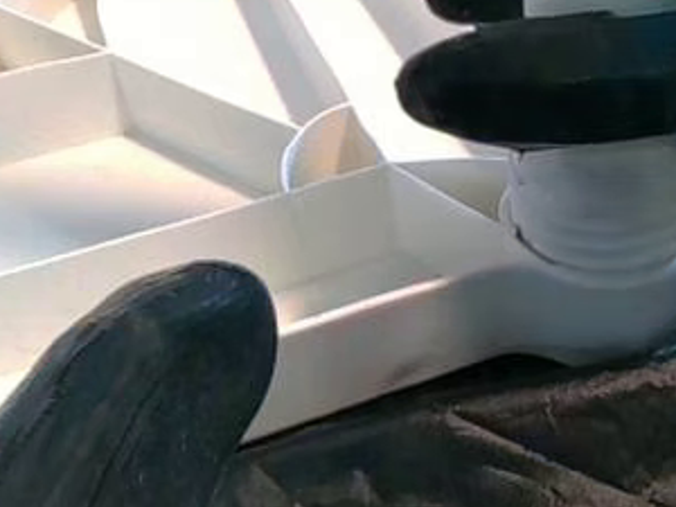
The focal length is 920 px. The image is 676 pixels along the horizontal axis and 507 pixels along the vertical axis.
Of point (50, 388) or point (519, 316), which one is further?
point (519, 316)

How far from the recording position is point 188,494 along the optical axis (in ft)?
0.274

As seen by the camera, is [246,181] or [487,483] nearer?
[487,483]

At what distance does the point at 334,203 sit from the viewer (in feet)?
0.726

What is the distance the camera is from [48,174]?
0.907ft

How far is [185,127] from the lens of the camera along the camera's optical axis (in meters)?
0.270

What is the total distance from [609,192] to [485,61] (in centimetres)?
4.6

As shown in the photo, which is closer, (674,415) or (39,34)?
(674,415)

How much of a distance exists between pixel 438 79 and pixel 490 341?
0.223 feet

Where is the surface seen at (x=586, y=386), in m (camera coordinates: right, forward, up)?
(0.055, 0.197, -0.029)

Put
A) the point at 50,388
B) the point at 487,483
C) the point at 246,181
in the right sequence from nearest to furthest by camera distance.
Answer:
the point at 50,388 → the point at 487,483 → the point at 246,181

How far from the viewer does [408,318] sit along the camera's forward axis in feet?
0.666

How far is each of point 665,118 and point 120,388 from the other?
12.2cm

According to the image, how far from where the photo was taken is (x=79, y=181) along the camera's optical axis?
10.65 inches

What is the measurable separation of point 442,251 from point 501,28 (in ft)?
0.216

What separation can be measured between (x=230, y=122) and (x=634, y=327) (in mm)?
122

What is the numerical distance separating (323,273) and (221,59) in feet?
0.369

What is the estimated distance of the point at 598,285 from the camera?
0.659 ft

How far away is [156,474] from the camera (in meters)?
0.076

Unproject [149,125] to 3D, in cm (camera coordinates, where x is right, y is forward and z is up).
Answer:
(-5.5, 28.1, 3.8)

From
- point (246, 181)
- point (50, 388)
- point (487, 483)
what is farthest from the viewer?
point (246, 181)

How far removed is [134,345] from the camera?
78 mm

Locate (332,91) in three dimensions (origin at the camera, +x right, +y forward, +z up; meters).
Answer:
(-0.001, 0.266, 0.047)
